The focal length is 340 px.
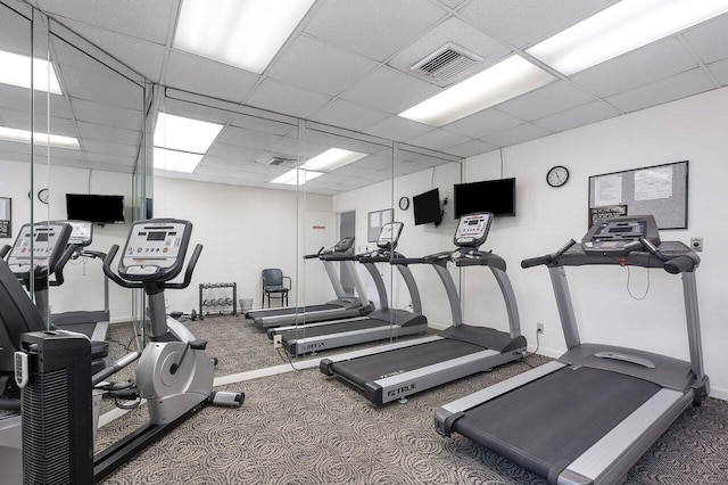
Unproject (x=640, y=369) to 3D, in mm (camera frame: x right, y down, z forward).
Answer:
(2295, 1051, 2830)

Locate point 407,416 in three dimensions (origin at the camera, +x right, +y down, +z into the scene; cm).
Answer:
(34, 134, 265)

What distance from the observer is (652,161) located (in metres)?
3.37

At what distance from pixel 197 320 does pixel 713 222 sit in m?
6.52

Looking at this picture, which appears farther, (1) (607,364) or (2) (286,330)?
(2) (286,330)

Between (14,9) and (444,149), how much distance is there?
4.31 meters

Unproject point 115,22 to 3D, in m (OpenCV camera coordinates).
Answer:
(-1.60, -1.41, 2.20)

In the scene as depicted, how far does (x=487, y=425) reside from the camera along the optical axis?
210 cm

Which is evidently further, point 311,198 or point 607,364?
point 311,198

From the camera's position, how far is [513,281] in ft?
15.0

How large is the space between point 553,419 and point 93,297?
3.54 metres

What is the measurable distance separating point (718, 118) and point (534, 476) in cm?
340

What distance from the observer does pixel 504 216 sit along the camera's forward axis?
185 inches

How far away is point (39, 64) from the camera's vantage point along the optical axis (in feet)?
6.89

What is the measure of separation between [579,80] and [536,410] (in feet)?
8.69

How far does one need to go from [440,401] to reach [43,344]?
2.66m

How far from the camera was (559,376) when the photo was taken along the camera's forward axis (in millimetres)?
2873

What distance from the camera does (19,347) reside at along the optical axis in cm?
132

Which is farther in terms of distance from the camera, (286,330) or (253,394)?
(286,330)

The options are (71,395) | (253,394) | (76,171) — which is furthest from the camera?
(253,394)

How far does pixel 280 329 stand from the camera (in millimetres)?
4605

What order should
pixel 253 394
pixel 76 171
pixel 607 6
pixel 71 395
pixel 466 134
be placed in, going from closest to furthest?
pixel 71 395, pixel 607 6, pixel 76 171, pixel 253 394, pixel 466 134

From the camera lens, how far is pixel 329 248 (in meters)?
4.87
